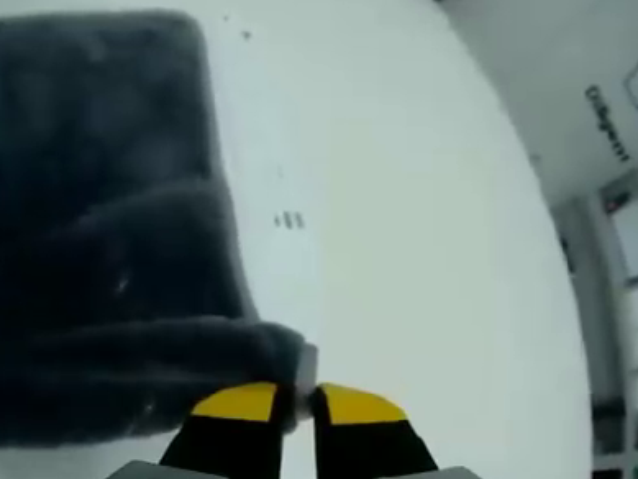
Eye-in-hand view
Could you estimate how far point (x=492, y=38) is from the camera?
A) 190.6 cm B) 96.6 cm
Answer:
A
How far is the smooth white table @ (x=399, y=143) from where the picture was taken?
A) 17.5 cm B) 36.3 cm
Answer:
B
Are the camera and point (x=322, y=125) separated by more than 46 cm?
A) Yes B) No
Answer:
B
